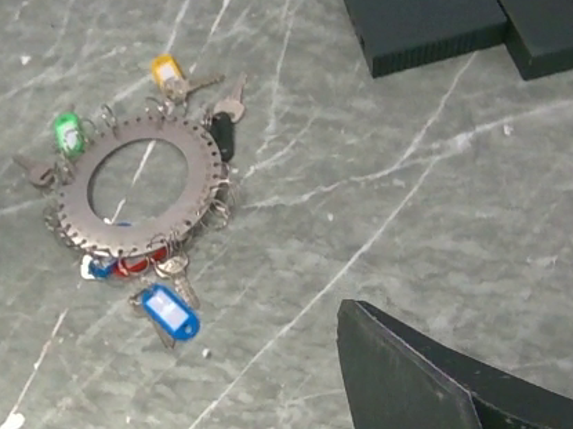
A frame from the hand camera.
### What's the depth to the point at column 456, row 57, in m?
0.496

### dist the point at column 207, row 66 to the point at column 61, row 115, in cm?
14.0

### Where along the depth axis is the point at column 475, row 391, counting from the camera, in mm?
90

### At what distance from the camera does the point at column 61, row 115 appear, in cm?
52.6

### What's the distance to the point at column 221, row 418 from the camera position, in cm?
38.0

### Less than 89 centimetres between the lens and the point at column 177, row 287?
yes

